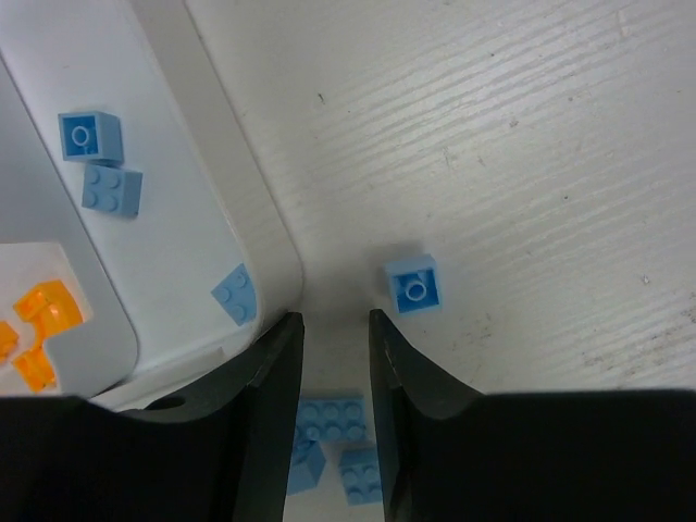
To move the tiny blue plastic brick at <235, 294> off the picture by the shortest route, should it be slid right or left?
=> Left.
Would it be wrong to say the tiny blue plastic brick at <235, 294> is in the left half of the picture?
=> No.
